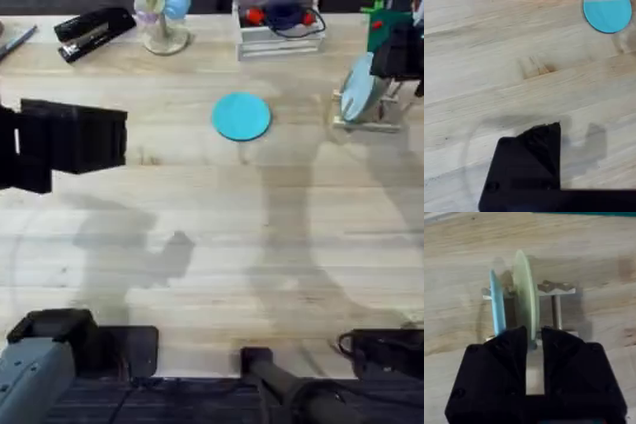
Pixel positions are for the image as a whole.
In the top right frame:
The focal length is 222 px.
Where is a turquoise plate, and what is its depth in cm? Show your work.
Position in the image: (607, 14)
Edges: (584, 16), (631, 16)
Size in the image = 631 - 584 = 47 px
Actual size ≈ 11.2 cm
Distance = focal length · actual size / size in the image = 222 · 11.2 / 47 = 52.9 cm
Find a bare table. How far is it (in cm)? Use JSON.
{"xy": [458, 79], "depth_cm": 44.9}
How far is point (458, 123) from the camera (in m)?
0.44
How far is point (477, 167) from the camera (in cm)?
44.1
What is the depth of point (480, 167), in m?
0.44
